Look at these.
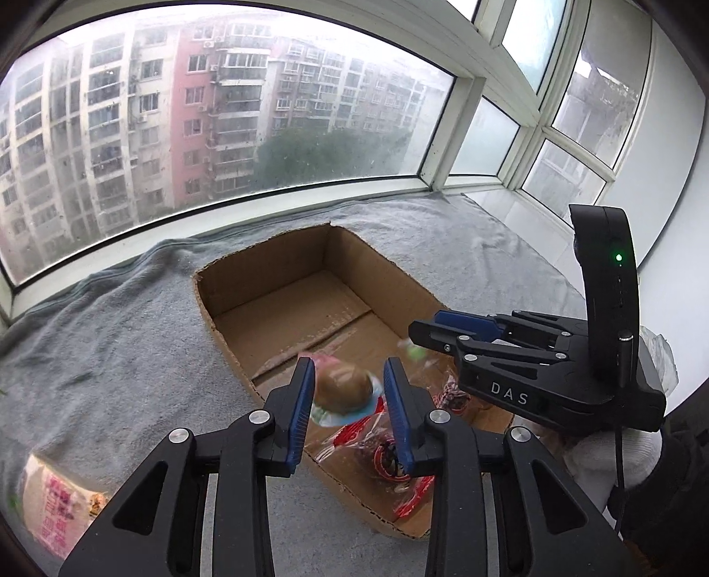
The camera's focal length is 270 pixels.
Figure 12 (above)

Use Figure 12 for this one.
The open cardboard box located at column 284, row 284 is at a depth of 0.285 m.
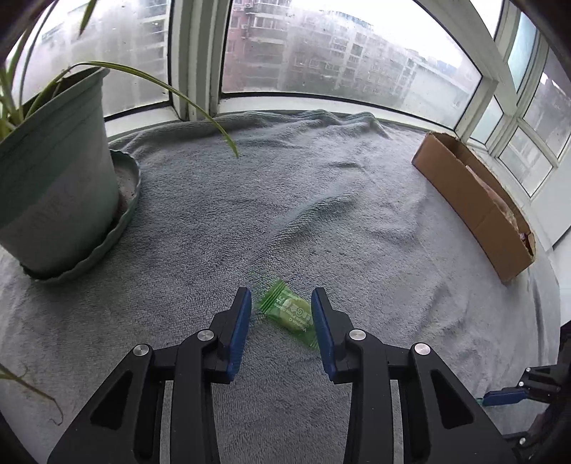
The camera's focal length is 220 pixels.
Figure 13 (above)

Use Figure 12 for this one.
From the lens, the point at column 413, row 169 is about 0.592 m away.
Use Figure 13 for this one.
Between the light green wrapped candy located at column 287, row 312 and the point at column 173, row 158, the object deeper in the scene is the point at column 173, row 158.
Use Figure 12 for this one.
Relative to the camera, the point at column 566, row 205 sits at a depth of 0.899 m.
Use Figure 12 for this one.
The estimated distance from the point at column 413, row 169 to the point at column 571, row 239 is 0.830 m.
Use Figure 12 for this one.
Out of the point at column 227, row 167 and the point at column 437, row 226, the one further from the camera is the point at column 437, row 226.
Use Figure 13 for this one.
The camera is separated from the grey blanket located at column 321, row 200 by 0.184 m.
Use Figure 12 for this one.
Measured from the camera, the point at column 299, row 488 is 0.158 m away.
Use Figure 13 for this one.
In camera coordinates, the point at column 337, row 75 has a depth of 0.291 m.
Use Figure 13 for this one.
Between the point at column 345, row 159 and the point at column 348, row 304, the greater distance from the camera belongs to the point at column 345, row 159.
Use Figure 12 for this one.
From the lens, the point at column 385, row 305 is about 0.280 m away.
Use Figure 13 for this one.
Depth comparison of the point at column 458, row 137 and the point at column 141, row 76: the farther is the point at column 458, row 137.
